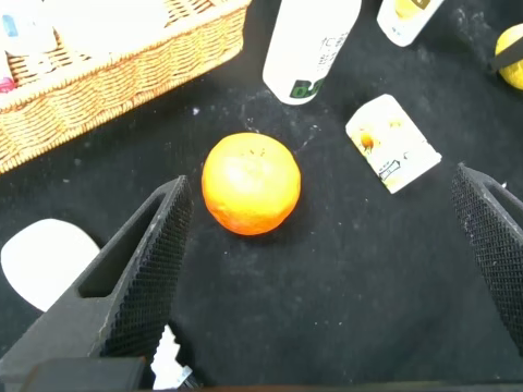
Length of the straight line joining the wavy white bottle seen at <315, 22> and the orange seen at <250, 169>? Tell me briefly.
Best guess: 121mm.
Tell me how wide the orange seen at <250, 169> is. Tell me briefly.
Roughly 67mm.
